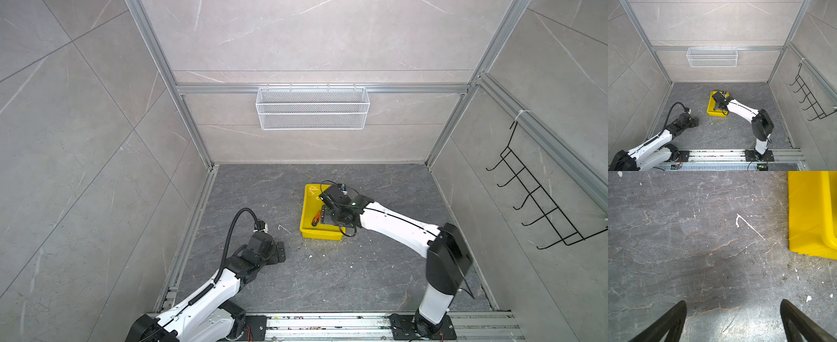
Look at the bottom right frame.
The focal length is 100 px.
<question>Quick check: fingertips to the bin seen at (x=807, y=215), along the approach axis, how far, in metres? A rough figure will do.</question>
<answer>Around 0.10 m forward.</answer>
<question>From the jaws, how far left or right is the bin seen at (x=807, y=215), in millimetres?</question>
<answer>Around 119 mm right.</answer>
